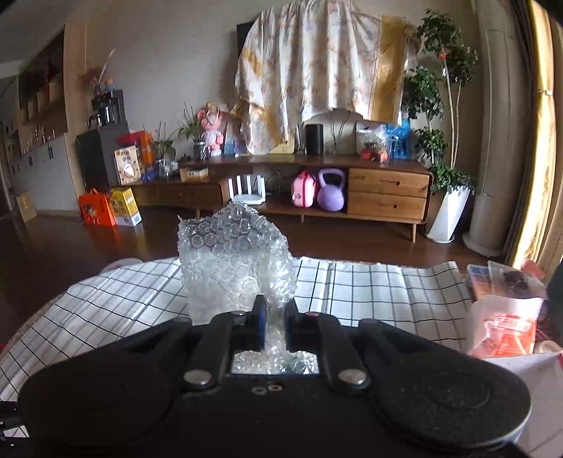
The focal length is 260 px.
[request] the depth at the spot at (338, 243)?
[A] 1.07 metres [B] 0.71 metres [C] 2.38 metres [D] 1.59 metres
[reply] D
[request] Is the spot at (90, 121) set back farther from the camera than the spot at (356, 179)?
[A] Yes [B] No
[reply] A
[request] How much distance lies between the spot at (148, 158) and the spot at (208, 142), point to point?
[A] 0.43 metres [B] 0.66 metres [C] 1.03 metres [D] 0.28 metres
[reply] B
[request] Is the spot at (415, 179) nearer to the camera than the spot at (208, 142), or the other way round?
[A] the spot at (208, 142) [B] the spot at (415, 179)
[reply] B
